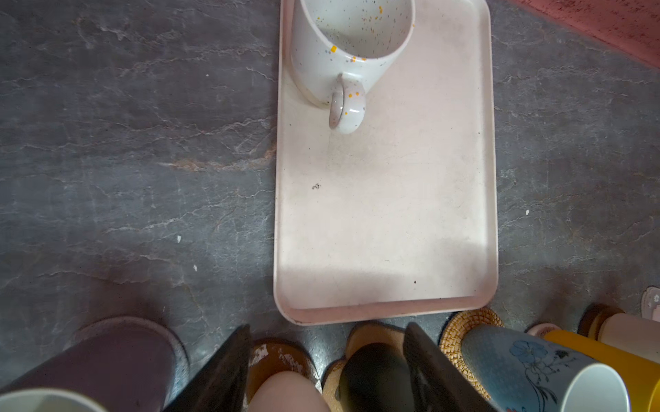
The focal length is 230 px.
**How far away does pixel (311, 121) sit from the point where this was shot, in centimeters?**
24.9 centimeters

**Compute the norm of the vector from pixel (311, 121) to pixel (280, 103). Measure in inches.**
1.4 inches

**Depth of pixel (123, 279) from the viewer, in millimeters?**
202 millimeters

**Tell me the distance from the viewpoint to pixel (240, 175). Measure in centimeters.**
23.1 centimeters

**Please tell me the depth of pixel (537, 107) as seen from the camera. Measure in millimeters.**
338 millimeters

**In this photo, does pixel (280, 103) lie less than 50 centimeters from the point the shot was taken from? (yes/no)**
yes

